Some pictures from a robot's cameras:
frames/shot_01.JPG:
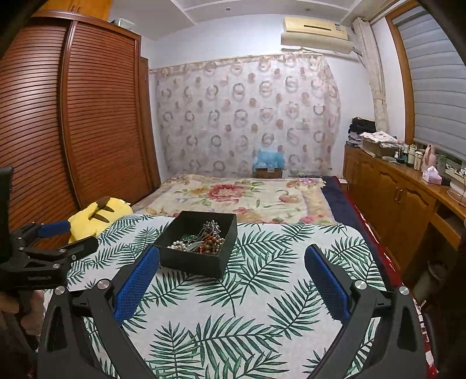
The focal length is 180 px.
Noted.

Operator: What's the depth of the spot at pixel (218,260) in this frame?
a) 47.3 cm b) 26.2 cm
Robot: b)
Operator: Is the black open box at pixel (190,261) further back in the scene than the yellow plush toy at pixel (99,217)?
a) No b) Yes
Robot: a)
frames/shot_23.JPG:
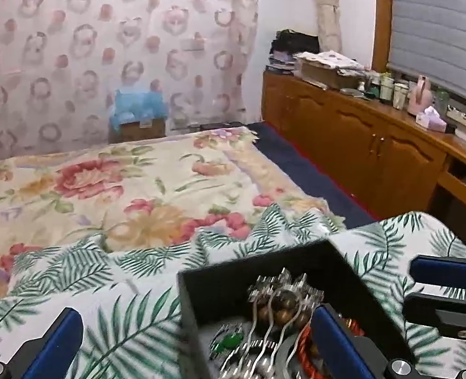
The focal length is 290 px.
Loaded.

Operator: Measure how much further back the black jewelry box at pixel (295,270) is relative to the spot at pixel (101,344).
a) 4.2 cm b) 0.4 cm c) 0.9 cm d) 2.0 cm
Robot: a)
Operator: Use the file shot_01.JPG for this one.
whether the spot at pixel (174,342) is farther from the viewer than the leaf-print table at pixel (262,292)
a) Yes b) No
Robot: b)
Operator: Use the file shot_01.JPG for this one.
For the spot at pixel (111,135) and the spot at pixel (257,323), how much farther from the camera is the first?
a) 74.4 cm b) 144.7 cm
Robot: a)
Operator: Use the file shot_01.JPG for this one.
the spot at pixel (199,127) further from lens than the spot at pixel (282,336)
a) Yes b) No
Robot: a)
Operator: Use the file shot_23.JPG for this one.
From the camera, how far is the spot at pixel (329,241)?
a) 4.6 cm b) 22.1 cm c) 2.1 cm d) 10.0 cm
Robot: b)
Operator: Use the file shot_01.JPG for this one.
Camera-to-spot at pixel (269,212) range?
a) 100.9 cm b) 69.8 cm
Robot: a)
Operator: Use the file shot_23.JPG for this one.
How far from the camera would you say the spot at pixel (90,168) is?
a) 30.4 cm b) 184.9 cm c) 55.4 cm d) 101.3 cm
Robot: d)
